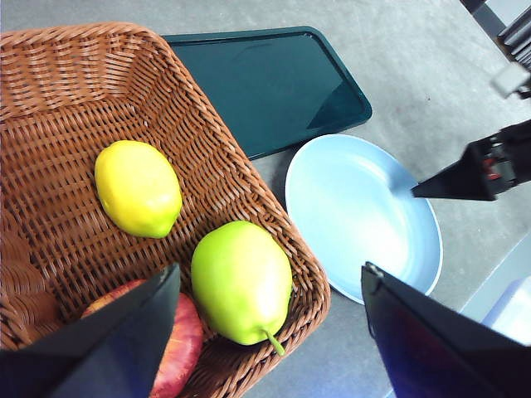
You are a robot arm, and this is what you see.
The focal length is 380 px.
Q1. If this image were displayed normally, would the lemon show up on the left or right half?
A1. left

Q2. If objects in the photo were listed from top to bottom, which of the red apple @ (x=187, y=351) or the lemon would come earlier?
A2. the lemon

